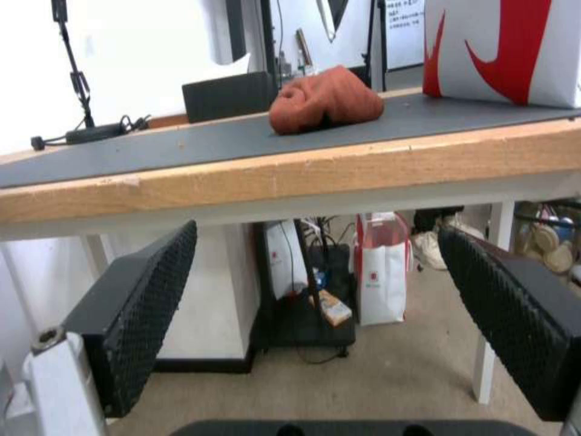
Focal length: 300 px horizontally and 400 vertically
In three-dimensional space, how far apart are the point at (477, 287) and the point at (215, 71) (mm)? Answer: approximately 888 millimetres
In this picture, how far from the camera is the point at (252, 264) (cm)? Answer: approximately 123.9 centimetres
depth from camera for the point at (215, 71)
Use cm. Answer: approximately 86.7 centimetres
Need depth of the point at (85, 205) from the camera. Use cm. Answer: approximately 26.9 centimetres
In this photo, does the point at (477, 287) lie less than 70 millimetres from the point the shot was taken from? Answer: no
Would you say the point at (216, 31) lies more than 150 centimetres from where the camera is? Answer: no
